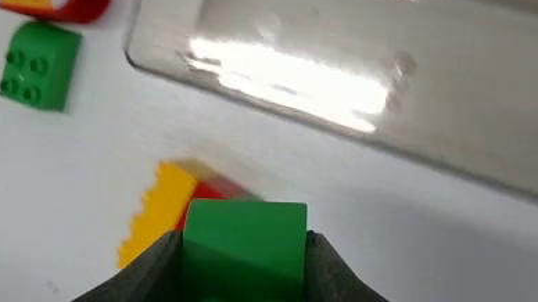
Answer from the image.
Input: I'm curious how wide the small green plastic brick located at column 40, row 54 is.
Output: 3.6 cm
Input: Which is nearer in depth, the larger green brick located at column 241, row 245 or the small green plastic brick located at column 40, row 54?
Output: the larger green brick
